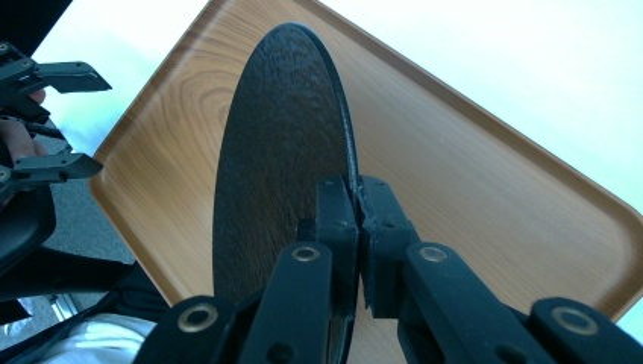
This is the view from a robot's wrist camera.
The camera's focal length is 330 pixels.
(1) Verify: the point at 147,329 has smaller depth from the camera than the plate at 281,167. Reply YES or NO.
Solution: NO
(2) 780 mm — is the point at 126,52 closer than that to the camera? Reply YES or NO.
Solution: YES
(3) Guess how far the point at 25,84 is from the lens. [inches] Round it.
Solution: Roughly 9 in.
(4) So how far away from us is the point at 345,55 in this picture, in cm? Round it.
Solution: 26 cm or so.
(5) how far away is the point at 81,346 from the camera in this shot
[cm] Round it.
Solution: It's 36 cm away.
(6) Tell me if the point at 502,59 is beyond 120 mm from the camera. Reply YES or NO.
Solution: YES
